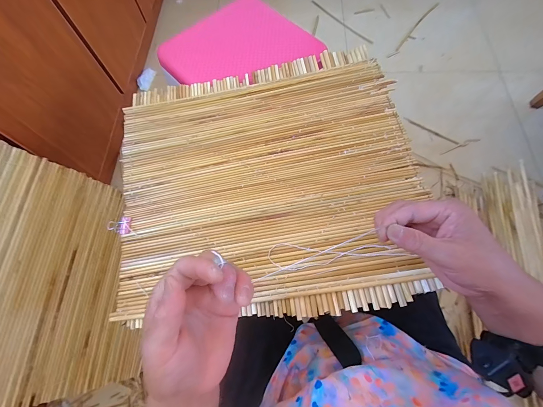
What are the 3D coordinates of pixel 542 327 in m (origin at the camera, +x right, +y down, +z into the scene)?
(0.240, 0.111, 0.236)

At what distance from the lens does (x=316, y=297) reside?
33.1cm

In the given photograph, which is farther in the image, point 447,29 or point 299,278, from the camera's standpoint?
point 447,29

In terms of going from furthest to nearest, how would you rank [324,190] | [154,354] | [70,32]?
1. [70,32]
2. [324,190]
3. [154,354]

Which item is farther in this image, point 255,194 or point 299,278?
point 255,194

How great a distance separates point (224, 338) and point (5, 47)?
29.18 inches

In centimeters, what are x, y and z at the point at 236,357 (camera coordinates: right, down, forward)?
(-9.7, 42.5, 73.8)

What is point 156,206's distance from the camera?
0.404 m

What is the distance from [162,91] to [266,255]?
35.6 centimetres

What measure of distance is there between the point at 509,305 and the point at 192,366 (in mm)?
271

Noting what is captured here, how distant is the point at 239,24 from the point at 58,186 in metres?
0.510

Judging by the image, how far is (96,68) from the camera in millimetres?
798

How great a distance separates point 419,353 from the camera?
1.161ft

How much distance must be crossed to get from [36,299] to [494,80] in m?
1.556

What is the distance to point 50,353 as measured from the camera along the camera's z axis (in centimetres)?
52.3

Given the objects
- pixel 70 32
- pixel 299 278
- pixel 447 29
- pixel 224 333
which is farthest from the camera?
pixel 447 29

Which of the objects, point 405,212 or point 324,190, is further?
point 324,190

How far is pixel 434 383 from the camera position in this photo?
0.939ft

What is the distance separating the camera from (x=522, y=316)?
23.3 cm

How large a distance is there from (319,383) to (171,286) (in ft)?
0.666

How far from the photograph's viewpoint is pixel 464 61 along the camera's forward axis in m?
1.104

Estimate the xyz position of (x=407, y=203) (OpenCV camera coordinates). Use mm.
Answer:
(131, 0, 255)

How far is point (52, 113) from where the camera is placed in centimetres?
66.1
